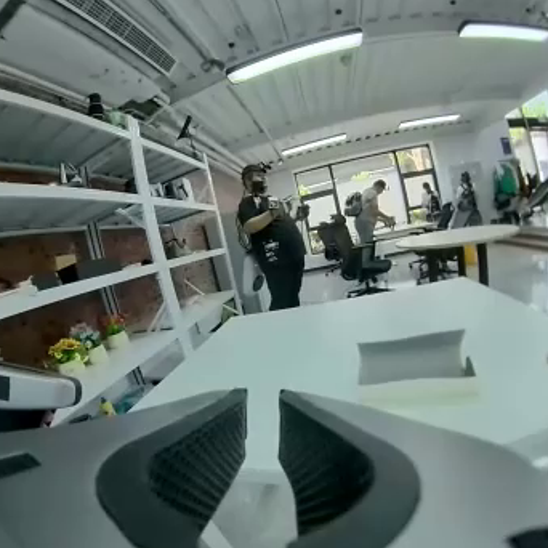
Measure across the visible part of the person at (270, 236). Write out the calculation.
Real span ≈ 39.9 cm
Opposite edges: (250, 244), (295, 227)
Apparent span = √((295 − 250)² + (244 − 227)²) = 48 px
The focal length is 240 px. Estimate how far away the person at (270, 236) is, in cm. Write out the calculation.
Distance from the camera = focal length × real span / apparent span = 240 × 39.9 / 48 = 199.5 cm
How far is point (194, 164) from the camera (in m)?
2.096
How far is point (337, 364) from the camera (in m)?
0.418
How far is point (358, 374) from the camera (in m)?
0.369
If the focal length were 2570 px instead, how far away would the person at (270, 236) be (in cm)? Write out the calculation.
Distance from the camera = focal length × real span / apparent span = 2570 × 39.9 / 48 = 2136.3 cm
